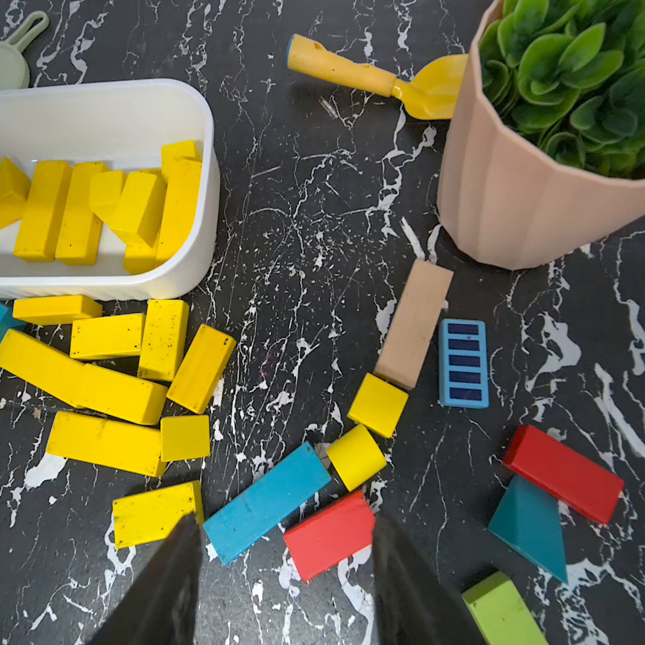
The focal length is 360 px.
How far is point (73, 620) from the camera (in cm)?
25.5
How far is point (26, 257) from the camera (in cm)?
32.1
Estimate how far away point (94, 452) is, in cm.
26.9
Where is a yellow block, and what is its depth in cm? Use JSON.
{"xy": [207, 357], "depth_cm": 27.8}
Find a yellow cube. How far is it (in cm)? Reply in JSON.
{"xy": [379, 401], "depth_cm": 24.0}
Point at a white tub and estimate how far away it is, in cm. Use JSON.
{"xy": [96, 122], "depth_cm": 31.9}
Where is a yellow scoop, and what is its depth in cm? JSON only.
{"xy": [429, 92], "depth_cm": 32.1}
